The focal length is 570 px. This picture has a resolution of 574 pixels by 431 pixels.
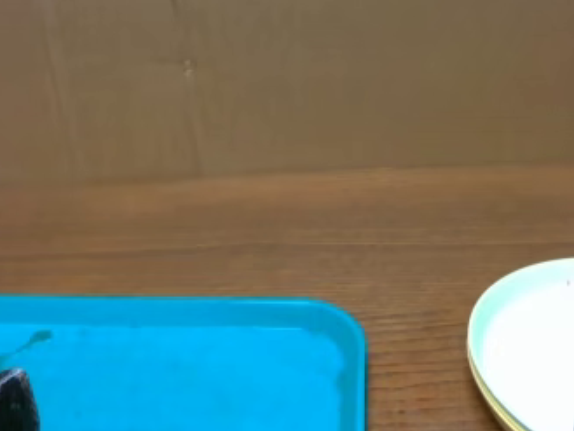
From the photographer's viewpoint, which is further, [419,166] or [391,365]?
[419,166]

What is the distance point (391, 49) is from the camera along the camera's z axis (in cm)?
57.3

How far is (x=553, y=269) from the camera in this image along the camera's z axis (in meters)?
0.39

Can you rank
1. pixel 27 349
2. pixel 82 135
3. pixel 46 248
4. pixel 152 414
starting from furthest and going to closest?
pixel 82 135
pixel 46 248
pixel 27 349
pixel 152 414

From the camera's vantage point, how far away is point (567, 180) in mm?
560

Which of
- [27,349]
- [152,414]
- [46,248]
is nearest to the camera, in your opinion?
[152,414]

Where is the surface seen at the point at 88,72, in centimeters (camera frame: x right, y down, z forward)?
(-21.7, -15.7, 61.8)

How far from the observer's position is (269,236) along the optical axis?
515 mm

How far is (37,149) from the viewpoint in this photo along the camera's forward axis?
0.67 metres

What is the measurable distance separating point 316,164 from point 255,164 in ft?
0.23

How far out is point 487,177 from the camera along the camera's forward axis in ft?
1.91

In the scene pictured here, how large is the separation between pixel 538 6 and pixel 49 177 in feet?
1.87

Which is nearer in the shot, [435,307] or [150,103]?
[435,307]

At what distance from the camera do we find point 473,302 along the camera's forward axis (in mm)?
401

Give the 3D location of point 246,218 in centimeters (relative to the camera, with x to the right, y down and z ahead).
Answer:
(-3.8, 0.3, 55.1)

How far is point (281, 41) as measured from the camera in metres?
0.58

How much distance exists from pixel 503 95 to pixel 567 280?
0.26m

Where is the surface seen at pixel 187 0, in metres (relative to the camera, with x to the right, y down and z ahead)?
(-0.101, -0.219, 0.572)

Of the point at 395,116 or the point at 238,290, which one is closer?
the point at 238,290

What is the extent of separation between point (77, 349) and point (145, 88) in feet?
1.06

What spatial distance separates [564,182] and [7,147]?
61.7 cm

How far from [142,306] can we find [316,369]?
140mm

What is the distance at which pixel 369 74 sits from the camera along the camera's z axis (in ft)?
1.93
